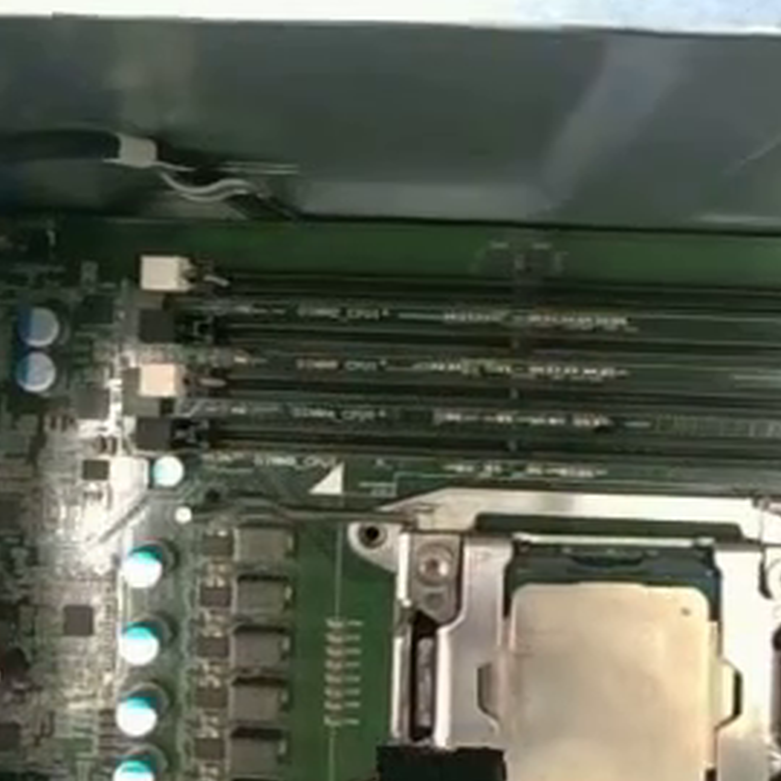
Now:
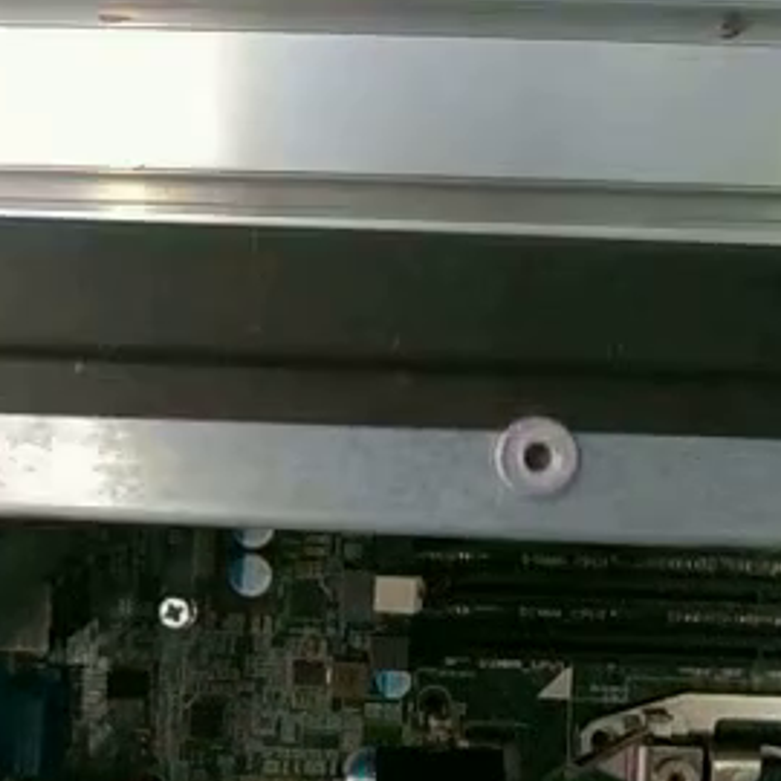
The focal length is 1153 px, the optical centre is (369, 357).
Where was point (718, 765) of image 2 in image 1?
[472, 549]
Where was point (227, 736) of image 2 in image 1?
[21, 530]
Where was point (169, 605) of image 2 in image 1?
out of view
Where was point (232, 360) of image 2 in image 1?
out of view
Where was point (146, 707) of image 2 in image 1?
out of view
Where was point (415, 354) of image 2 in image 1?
out of view
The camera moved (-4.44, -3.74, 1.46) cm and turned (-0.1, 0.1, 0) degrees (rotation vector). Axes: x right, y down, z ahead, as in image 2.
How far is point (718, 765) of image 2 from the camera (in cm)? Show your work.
Match in image 1: (472, 549)
Lens distortion: small
Corrected for the turn = (472, 549) rotated by (0.1, -0.1, 0) degrees = (470, 547)
Disparity in x = 470 - 718 = -248 px
Pixels from centre = 470 - 369 = 101 px
Depth = (focal length · move right - pixels from centre · move ahead) / disparity = (1153 · (-4.44) - 101 · 1.46) / (-248) = (-5119.32 - 147.46) / (-248) = -5266.78 / (-248) = 21.2 cm
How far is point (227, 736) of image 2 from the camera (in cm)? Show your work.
Match in image 1: (21, 530)
Lens distortion: small
Corrected for the turn = (21, 530) rotated by (0.1, -0.1, 0) degrees = (19, 528)
Disparity in x = 19 - 227 = -208 px
Pixels from centre = 19 - 369 = -350 px
Depth = (focal length · move right - pixels from centre · move ahead) / disparity = (1153 · (-4.44) - (-350) · 1.46) / (-208) = (-5119.32 - (-511)) / (-208) = -4608.32 / (-208) = 22.2 cm
